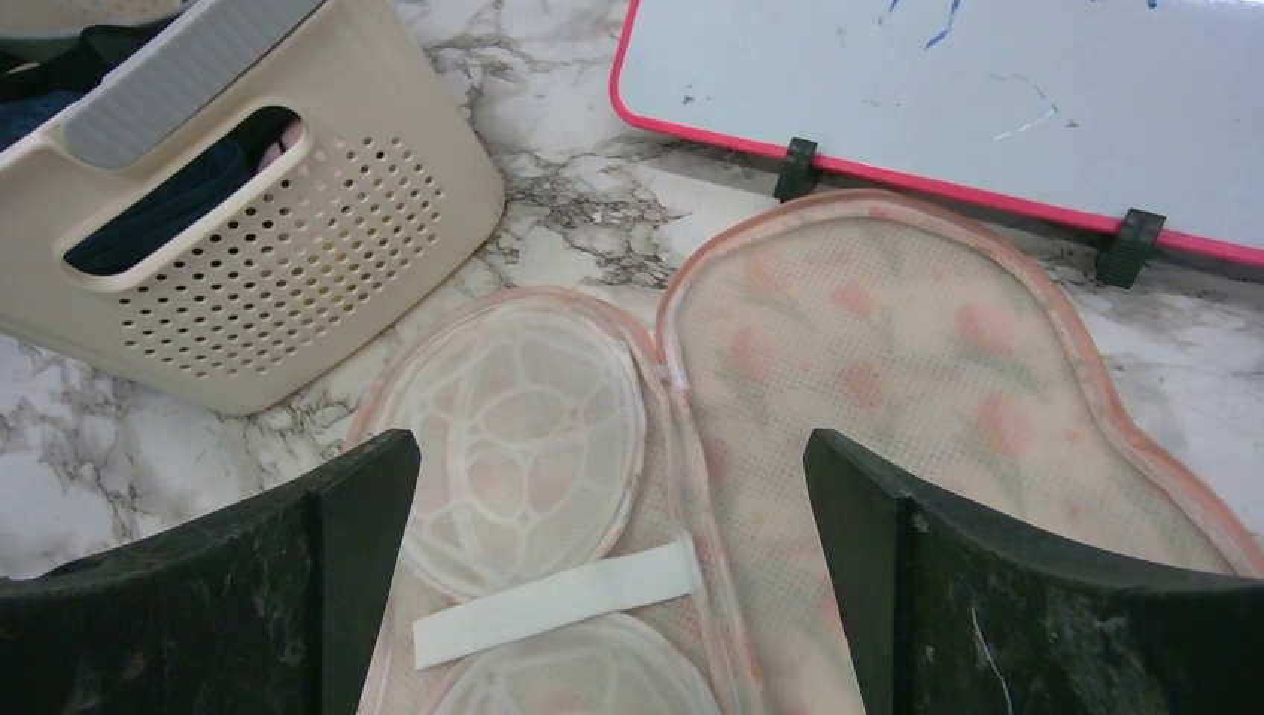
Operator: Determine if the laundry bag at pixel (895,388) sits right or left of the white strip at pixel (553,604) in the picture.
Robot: Right.
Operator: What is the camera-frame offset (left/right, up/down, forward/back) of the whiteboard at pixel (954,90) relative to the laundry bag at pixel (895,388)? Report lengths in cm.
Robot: Right by 2.6 cm, up by 13.6 cm and back by 0.5 cm.
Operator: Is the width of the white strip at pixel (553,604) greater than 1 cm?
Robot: Yes.
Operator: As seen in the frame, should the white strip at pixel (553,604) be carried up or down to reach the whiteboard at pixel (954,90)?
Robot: Up.
